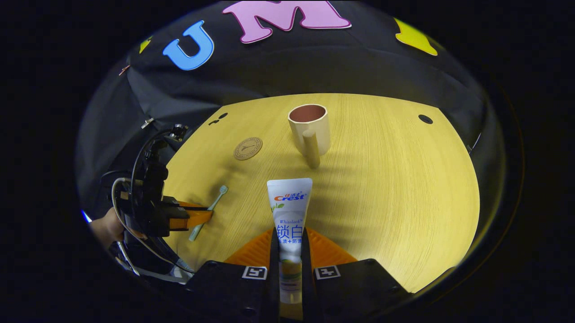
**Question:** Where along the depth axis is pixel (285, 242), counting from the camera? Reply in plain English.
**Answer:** The estimated depth of pixel (285, 242) from the camera is 4.5 inches.

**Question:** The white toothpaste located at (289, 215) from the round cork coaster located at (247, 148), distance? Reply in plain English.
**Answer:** Straight-line distance, the white toothpaste located at (289, 215) to the round cork coaster located at (247, 148): 12.5 inches.

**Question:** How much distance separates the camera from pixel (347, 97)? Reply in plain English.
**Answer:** The depth of pixel (347, 97) is 17.8 inches.

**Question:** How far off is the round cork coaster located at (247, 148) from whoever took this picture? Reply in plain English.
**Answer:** The estimated depth of the round cork coaster located at (247, 148) from the camera is 16.0 inches.

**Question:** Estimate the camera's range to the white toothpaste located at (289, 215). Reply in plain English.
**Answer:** The camera sees the white toothpaste located at (289, 215) at a depth of 5.2 inches.

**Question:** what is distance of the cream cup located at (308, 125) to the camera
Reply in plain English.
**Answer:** In this image, the depth of the cream cup located at (308, 125) is roughly 9.8 inches.

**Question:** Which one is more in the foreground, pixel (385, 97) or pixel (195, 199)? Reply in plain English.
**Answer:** Between pixel (385, 97) and pixel (195, 199), the one more in the foreground is pixel (195, 199).

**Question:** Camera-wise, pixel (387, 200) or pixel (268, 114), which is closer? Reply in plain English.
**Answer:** Between pixel (387, 200) and pixel (268, 114), the one closer to the camera is pixel (387, 200).

